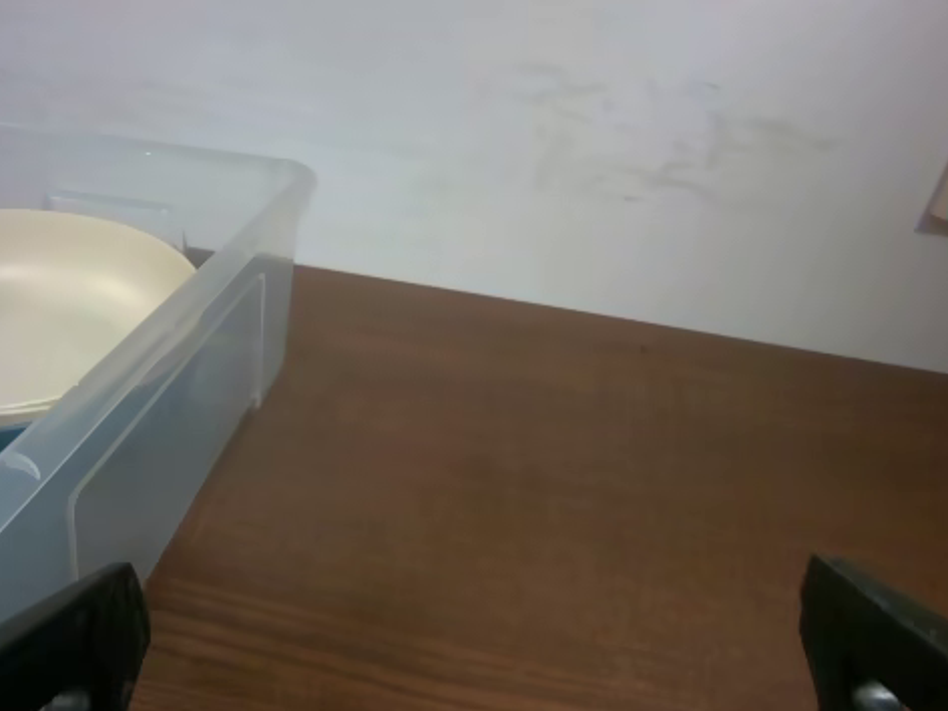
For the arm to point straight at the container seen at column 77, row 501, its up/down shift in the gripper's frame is 0.053 metres down.
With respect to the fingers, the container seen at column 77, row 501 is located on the left.
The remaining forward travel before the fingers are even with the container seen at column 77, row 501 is 0.093 metres.
